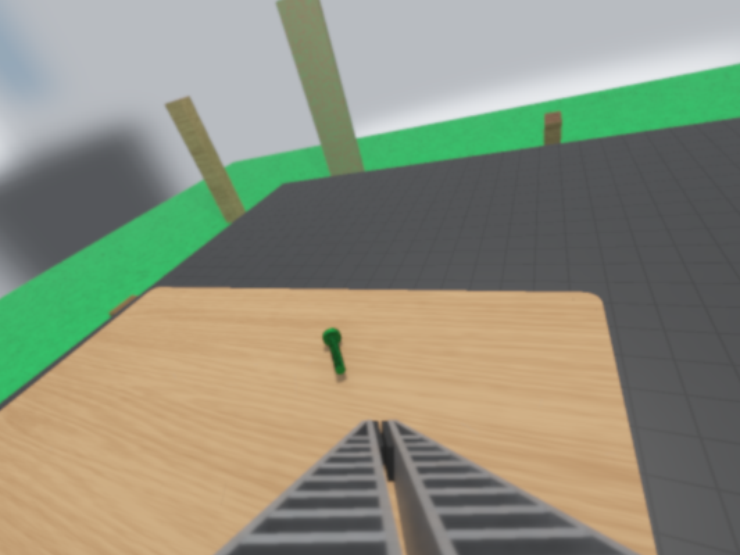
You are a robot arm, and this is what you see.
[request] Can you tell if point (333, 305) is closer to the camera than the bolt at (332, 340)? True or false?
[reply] False
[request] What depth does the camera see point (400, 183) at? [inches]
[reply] 21.1 in
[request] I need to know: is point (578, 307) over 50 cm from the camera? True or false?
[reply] False
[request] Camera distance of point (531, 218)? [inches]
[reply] 14.2 in
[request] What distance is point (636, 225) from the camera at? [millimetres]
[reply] 308 mm
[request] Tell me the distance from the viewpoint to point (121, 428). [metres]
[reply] 0.259 m
